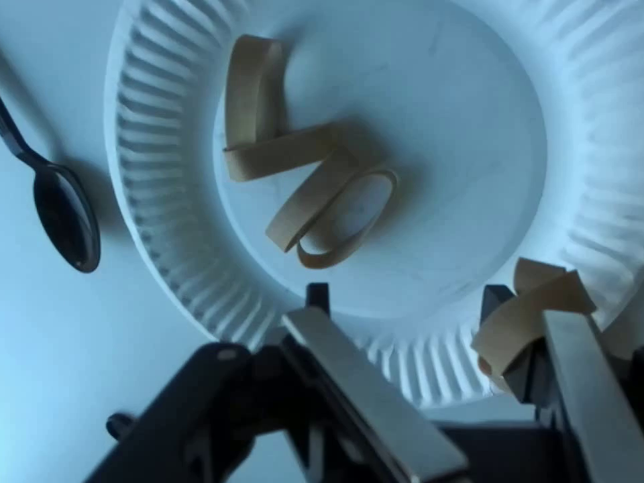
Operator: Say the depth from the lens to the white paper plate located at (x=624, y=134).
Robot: Relative to the camera, the white paper plate located at (x=624, y=134) sits at a depth of 17.4 centimetres.
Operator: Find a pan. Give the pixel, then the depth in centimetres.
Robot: I can't spot any pan.
